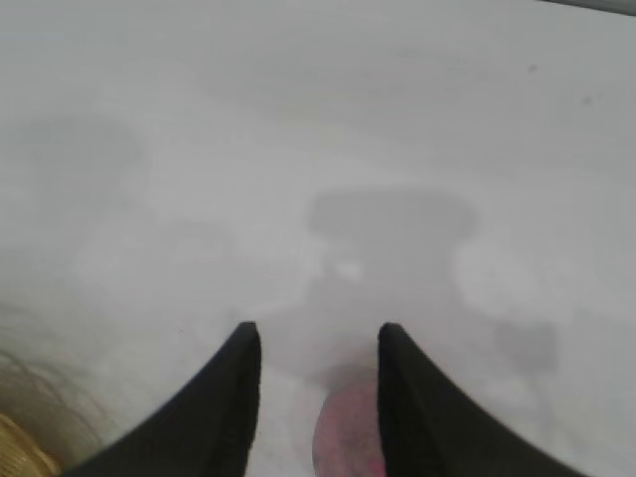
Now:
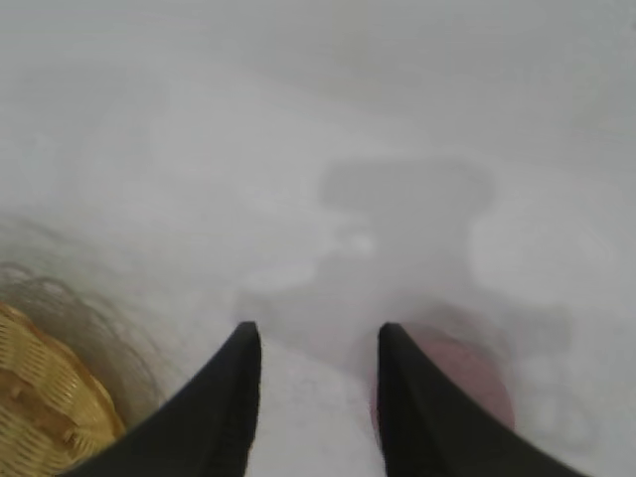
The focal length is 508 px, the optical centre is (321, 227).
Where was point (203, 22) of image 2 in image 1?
[137, 92]
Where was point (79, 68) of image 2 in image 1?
[20, 142]
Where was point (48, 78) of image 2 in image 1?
out of view
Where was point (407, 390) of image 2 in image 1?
on the gripper
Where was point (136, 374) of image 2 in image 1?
[83, 439]
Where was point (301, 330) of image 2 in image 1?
hidden
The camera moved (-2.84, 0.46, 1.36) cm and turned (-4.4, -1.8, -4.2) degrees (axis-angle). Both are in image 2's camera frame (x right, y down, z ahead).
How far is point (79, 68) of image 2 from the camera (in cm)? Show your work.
Same point in image 1: (20, 142)
Lens distortion: small
Without the rotation = (20, 142) rotated by (4.4, 1.8, 4.2) degrees = (45, 82)
Disparity in x = 45 − 79 = -34 px
Pixels from centre = 45 − 321 = -276 px
Depth = (focal length × move right − pixels from centre × move ahead) ÷ disparity = (508 × (-2.84) − (-276) × 1.36) ÷ (-34) = (-1442.72 − (-375.36)) ÷ (-34) = -1067.36 ÷ (-34) = 31.4 cm
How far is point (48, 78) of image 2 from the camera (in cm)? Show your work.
Same point in image 1: out of view, so can't triangulate
Depth ≈ 31.5 cm
